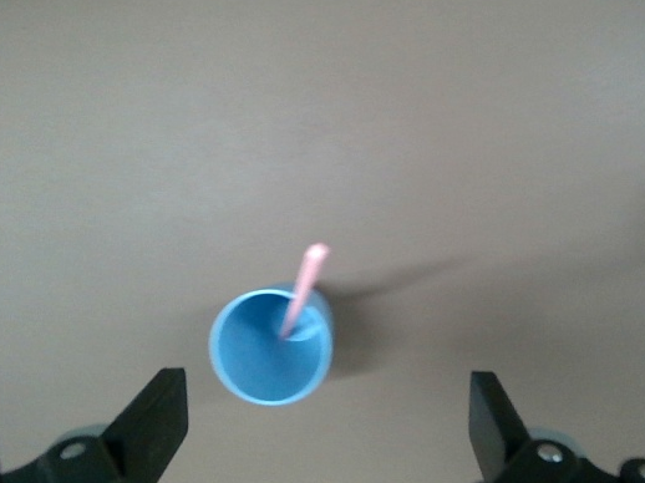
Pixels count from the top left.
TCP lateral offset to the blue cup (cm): left by 5.8
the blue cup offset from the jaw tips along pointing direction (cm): 19.4
